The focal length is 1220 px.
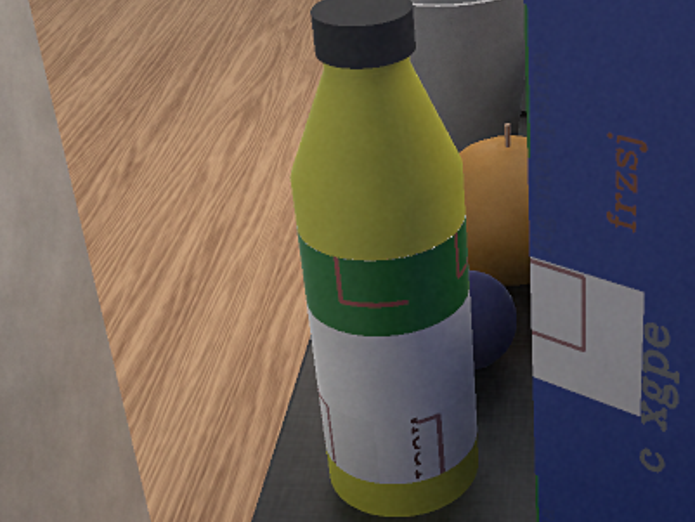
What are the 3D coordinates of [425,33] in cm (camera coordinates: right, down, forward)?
(3.7, -11.0, 58.5)

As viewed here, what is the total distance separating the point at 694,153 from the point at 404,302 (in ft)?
0.46

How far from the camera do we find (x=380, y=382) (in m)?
0.39

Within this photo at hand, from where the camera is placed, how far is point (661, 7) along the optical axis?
245 mm

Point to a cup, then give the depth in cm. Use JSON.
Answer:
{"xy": [465, 37], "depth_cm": 58.4}

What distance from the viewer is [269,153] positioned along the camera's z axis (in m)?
2.31

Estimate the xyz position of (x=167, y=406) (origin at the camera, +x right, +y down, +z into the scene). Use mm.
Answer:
(-239, 194, 1675)

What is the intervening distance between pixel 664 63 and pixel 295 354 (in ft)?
4.96

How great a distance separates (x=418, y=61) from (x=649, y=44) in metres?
0.35

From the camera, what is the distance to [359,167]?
0.36 m

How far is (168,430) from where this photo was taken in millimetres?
1630

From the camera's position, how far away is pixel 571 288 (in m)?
0.30

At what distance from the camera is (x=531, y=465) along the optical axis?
438 millimetres

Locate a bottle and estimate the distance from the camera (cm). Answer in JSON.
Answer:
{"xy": [385, 266], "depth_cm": 37.1}

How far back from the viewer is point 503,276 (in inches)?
20.41
